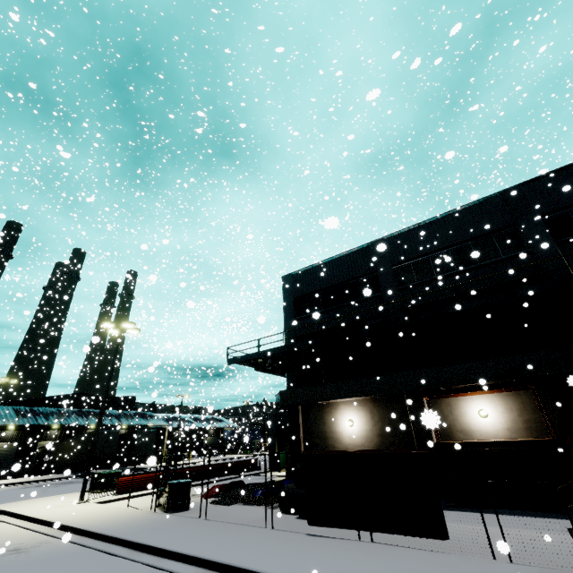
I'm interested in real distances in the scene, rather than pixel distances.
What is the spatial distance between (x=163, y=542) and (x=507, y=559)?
29.6 ft

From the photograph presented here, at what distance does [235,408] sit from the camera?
73.1m

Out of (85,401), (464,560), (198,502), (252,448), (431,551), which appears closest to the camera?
(464,560)

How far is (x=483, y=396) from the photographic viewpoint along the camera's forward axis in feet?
46.6

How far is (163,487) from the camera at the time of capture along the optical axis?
1463 centimetres

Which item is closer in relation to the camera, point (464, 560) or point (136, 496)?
point (464, 560)

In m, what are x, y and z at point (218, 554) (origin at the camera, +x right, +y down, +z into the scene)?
(-1.71, 6.79, 7.25)

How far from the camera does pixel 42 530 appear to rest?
1120 centimetres

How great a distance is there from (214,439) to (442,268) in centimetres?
7078

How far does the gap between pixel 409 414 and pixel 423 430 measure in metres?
0.94

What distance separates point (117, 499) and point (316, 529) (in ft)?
42.9

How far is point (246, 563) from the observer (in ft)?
21.9

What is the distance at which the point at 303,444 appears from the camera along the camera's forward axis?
18.5 meters

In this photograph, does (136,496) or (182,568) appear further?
(136,496)

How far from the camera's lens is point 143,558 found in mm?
7949

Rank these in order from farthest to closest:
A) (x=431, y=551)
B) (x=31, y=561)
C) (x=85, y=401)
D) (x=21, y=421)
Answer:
(x=85, y=401) > (x=21, y=421) > (x=31, y=561) > (x=431, y=551)

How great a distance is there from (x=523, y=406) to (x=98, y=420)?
2263 cm

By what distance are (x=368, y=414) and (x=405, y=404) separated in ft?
7.32

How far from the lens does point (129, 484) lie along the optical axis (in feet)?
57.8

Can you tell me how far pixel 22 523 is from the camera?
12508 mm

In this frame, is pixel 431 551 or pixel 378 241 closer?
pixel 431 551

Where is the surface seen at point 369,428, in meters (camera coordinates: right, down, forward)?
(4.81, 8.24, 16.64)

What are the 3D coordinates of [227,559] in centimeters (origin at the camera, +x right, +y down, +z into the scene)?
(-142, 662, 696)
